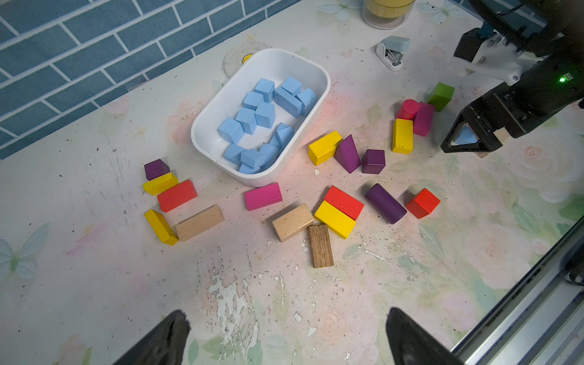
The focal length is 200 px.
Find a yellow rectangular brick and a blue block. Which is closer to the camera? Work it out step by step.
Yellow rectangular brick: at (321, 148), depth ≈ 35.1 cm
Blue block: at (284, 99), depth ≈ 38.7 cm
Comparison: 35.1 < 38.7
Closer: yellow rectangular brick
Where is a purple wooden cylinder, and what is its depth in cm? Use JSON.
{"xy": [386, 204], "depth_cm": 31.2}
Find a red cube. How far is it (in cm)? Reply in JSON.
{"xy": [424, 203], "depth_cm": 31.1}
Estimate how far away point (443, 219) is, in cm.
32.9
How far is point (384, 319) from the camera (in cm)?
28.6
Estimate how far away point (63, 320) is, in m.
0.30
